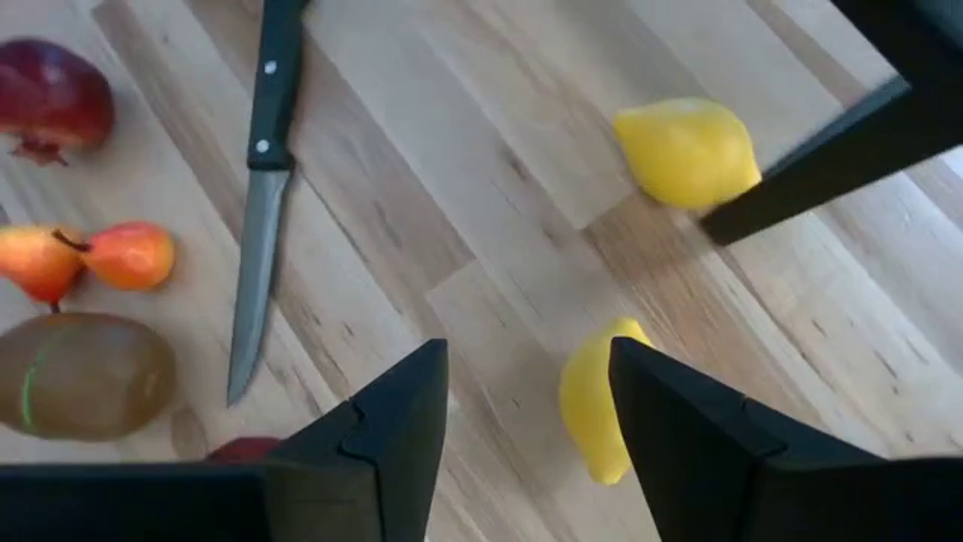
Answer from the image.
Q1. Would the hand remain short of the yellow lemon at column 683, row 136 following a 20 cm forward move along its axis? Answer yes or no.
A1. no

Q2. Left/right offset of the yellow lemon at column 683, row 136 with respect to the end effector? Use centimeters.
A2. From here, 6.5 cm to the right.

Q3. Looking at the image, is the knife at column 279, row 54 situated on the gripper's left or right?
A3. From what I can see, left.

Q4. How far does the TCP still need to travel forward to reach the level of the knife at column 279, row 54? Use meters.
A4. It's 0.160 m.

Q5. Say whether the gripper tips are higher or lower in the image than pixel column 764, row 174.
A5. In the image, the gripper tips appear lower than pixel column 764, row 174.

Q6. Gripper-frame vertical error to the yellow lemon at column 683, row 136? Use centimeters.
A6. It's 3.9 cm up.

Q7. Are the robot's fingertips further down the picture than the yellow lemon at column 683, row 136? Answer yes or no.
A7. Yes.

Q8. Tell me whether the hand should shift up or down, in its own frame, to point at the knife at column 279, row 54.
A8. The gripper should go up.

